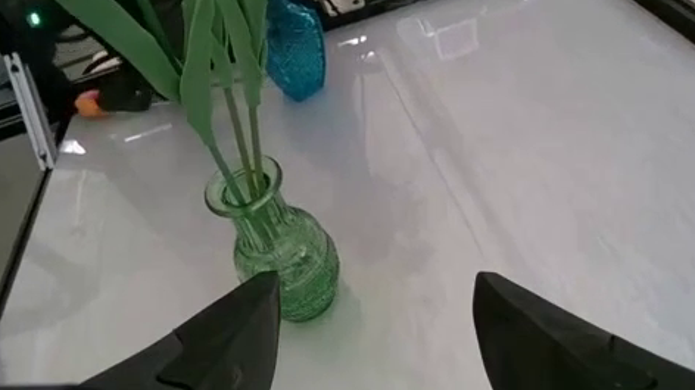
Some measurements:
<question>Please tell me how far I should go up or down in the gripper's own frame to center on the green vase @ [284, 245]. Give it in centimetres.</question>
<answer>8 down</answer>
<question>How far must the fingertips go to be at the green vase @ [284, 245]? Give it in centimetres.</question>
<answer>22</answer>
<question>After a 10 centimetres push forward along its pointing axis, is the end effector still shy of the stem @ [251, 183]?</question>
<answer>yes</answer>
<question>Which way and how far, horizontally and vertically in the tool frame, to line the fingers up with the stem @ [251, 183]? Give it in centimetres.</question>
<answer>6 to the left, then 3 down</answer>
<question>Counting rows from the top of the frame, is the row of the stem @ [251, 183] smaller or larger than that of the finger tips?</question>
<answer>smaller</answer>
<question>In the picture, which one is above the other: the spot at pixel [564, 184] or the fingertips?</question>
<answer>the spot at pixel [564, 184]</answer>
